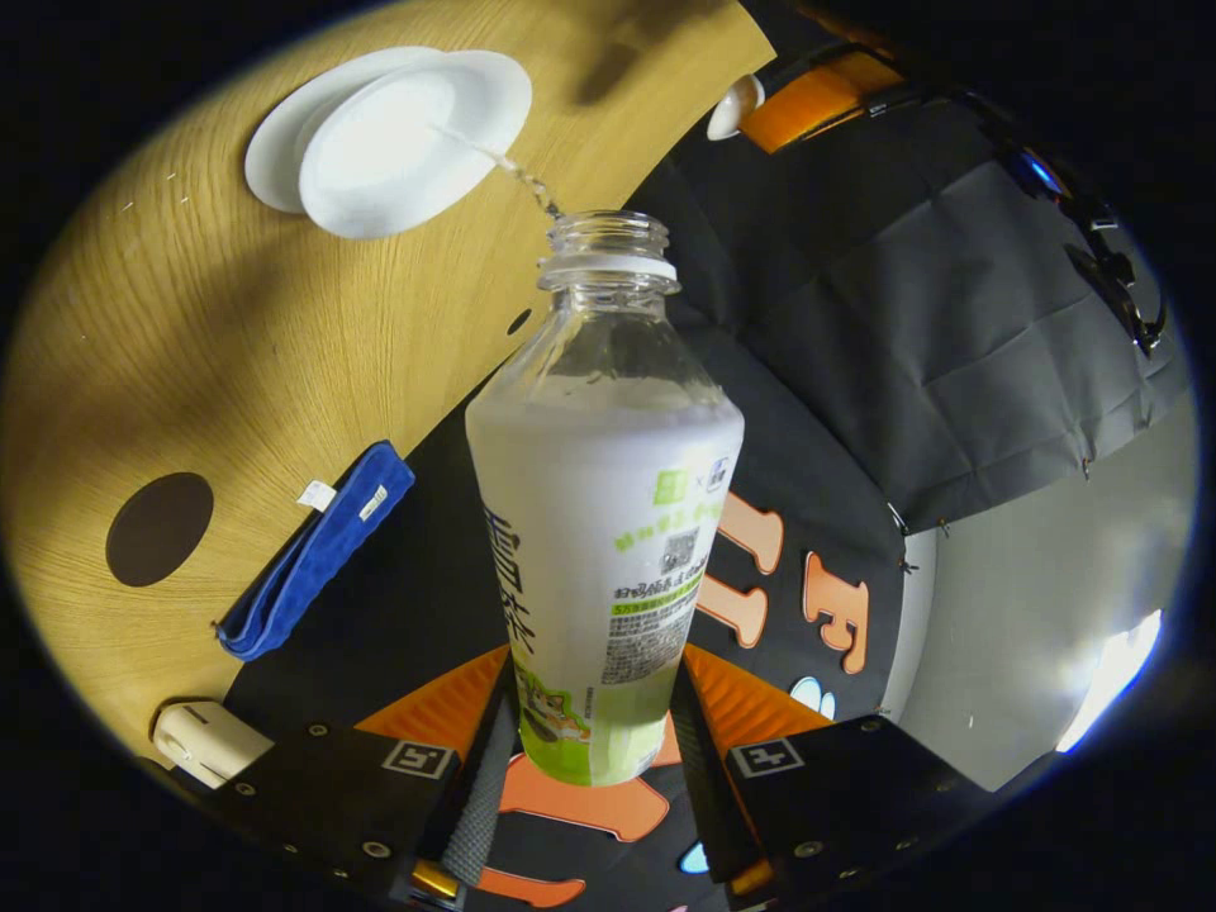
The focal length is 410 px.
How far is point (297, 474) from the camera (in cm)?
29.6
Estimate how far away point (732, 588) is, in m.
0.623
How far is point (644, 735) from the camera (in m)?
0.103
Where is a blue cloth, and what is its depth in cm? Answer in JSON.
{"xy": [267, 612], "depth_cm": 29.4}
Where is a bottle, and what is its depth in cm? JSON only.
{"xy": [606, 428], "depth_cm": 6.2}
